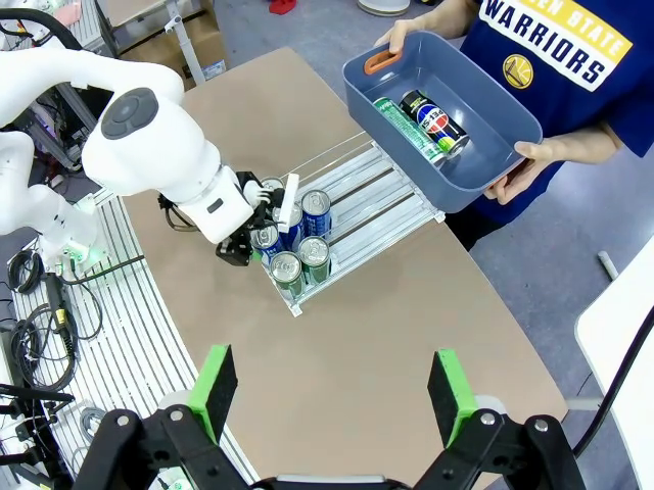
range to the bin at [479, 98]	530 millimetres.
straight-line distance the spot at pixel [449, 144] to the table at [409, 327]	351 millimetres.
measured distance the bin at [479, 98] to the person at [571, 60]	175 millimetres.
